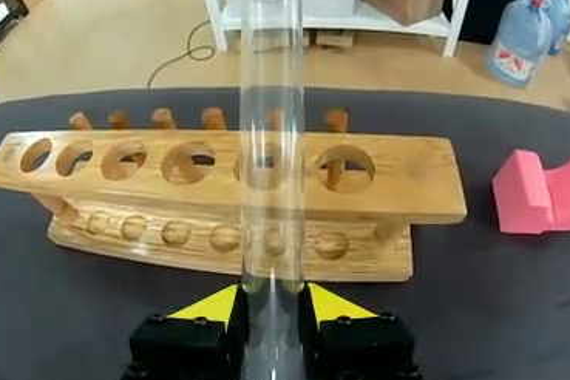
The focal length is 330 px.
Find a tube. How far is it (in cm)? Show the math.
Position in the image: (269, 166)
Endpoints: (241, 226), (303, 226)
Span in pixels = 303 − 241 = 62 px
Actual span ≈ 2.0 cm
Distance from the camera = focal length × actual span ÷ span in pixels = 330 × 2.0 ÷ 62 = 10.6 cm
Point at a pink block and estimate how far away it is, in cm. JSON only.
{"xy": [538, 200], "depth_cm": 15.2}
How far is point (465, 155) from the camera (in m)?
0.216
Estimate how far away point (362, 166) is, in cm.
12.1
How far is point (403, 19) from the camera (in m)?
1.273
